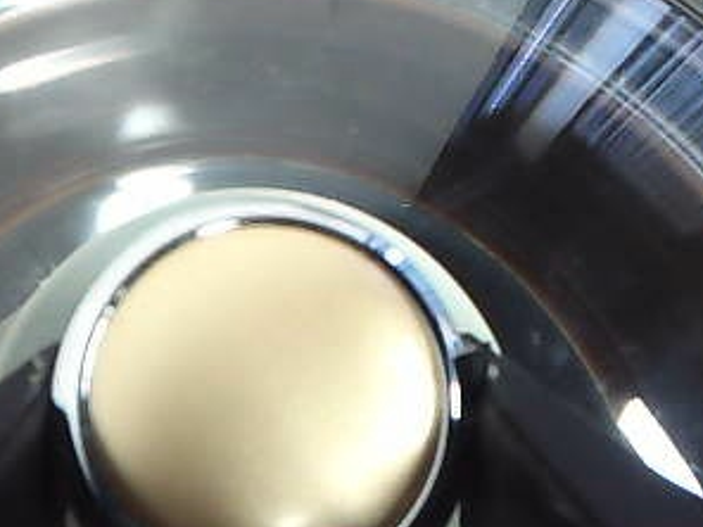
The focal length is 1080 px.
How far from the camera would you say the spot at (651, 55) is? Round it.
21 centimeters
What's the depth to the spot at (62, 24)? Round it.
20 centimeters
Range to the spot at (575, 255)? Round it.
23 centimeters
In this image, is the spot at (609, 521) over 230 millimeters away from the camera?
no
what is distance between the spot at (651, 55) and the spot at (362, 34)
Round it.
6 centimeters
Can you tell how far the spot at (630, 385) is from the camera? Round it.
23 centimeters
